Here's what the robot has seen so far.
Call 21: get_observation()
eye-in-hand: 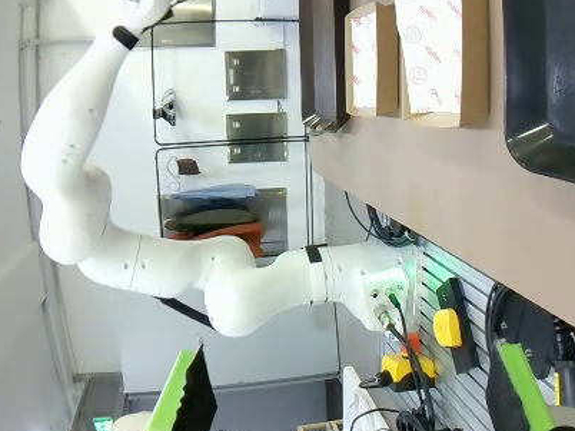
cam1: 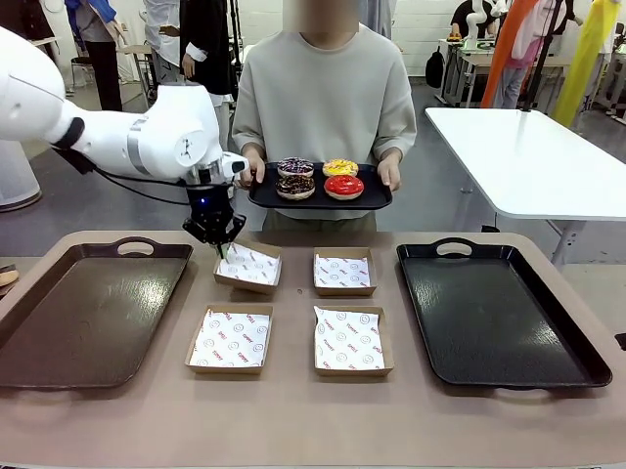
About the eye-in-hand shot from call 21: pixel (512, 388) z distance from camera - 0.10m.
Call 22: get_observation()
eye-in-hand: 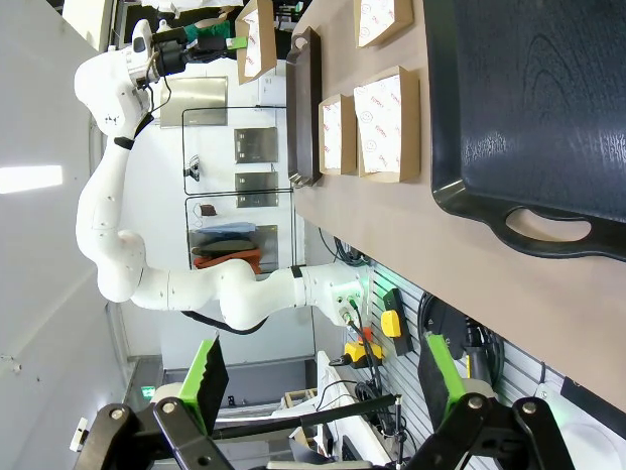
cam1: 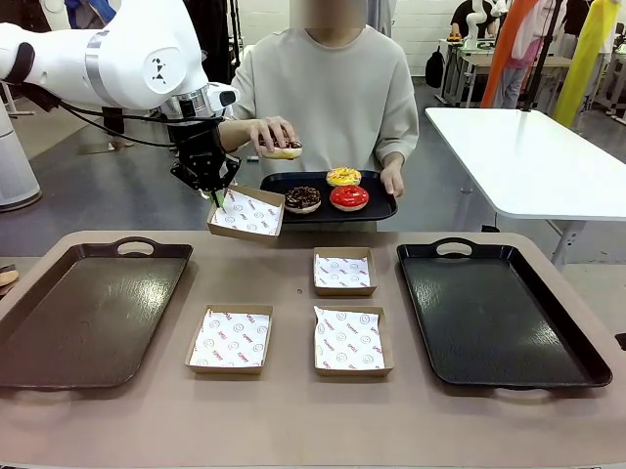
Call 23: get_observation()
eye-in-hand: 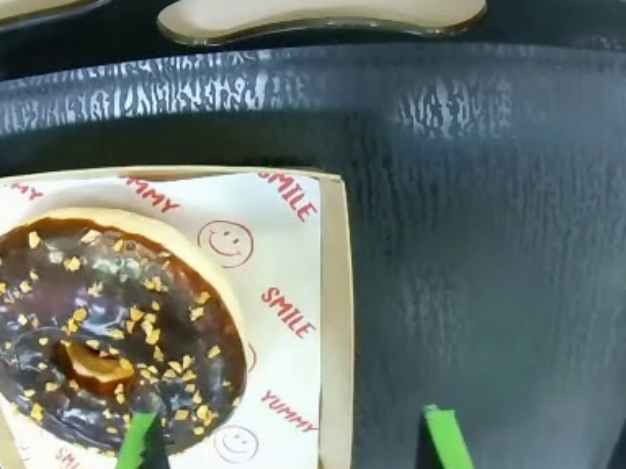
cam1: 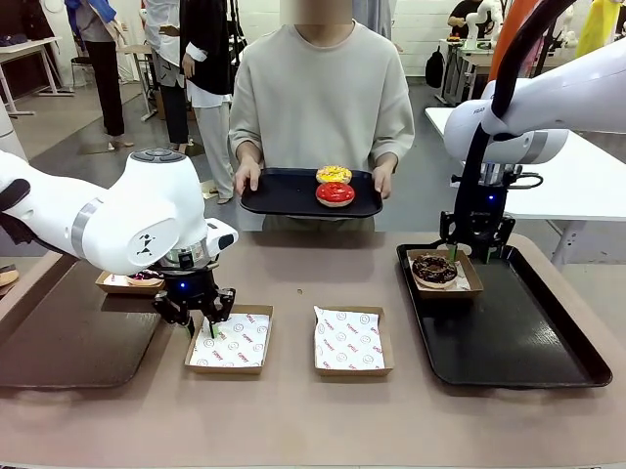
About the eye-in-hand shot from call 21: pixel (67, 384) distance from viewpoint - 4.17m.
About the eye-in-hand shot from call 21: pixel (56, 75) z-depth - 4.03m.
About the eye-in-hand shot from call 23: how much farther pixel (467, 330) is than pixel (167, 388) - 0.04m.
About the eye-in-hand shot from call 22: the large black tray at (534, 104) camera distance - 0.24m.
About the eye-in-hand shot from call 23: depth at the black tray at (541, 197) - 0.18m.
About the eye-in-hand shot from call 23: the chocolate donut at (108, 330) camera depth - 0.16m.
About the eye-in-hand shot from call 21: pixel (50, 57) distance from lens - 4.00m.
